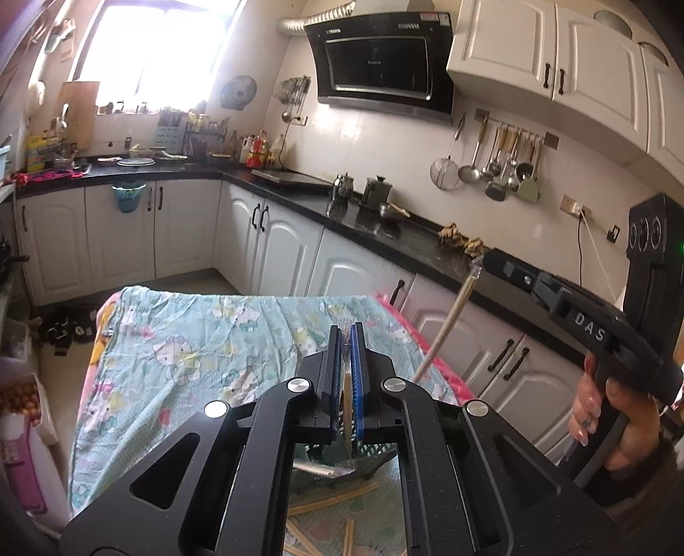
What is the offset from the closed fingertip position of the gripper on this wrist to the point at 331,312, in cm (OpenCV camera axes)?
(-2.7, 7.1, 57.1)

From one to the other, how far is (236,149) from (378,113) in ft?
3.603

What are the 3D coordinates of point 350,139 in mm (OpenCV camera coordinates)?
(55, -809, 1467)

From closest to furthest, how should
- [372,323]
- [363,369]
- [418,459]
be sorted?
1. [418,459]
2. [363,369]
3. [372,323]

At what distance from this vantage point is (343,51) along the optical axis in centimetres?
109.5

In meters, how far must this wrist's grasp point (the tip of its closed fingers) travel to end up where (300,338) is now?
0.463

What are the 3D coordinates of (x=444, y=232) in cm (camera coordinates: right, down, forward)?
(44.6, -17.3, 107.4)

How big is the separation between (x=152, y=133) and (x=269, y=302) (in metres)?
1.594

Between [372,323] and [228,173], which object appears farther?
[228,173]

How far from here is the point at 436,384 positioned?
532 millimetres

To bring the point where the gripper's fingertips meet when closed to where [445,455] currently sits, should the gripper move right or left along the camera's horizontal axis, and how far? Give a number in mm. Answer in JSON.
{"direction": "right", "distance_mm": 25}

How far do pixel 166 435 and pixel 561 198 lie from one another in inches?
59.06

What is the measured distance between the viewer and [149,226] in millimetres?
1124

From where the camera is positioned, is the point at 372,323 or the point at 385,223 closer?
the point at 372,323

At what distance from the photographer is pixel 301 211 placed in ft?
3.343

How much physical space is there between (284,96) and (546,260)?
6.764 feet

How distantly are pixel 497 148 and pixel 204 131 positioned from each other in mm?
1832

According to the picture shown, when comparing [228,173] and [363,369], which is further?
[228,173]

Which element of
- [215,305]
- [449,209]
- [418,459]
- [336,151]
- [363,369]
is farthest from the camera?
[336,151]

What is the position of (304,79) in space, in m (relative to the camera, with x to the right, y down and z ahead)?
(-0.277, -1.440, 1.572)

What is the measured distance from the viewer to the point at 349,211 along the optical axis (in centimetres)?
110.3

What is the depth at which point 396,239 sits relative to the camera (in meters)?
0.899

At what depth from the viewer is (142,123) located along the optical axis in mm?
1161

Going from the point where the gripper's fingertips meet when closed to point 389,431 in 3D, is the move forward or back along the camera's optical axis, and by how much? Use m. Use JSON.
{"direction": "back", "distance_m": 0.064}

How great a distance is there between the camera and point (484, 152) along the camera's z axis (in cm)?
103.6

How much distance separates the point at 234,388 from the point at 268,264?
2.937 feet

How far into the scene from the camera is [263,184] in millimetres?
1184
